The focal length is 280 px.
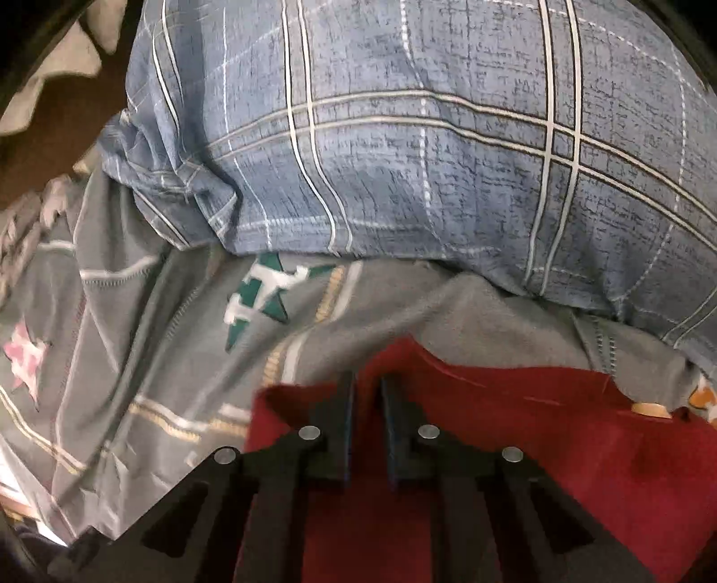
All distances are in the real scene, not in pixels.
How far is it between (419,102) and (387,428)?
0.459 ft

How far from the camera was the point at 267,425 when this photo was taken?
0.345 ft

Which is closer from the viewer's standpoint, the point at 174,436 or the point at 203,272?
the point at 174,436

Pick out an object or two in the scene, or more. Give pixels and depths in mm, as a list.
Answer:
- red garment (560, 439): 87 mm

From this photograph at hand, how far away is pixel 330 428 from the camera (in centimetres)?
8.1

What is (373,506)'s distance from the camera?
8.0cm

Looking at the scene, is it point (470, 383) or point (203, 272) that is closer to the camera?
point (470, 383)

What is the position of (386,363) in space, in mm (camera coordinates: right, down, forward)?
(10, 24, 116)

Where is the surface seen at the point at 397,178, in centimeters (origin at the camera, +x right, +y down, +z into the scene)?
(1.8, -6.8, 13.7)

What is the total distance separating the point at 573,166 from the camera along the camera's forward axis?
0.09 metres

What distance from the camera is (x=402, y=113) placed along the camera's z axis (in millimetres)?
113

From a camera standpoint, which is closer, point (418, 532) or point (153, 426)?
point (418, 532)

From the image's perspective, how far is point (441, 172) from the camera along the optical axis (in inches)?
4.92

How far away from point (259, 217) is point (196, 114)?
11.8 cm

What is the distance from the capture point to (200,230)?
0.22 m

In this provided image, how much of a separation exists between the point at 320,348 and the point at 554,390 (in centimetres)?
12.6

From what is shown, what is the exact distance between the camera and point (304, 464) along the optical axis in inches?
2.56

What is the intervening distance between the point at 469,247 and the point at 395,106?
0.290 feet
